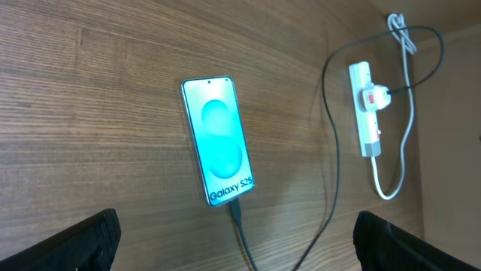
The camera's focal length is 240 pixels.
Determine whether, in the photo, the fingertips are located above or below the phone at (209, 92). below
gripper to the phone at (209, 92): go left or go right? left
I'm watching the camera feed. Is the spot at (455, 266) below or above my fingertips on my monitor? below
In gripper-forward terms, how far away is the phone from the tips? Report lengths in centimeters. 20.3
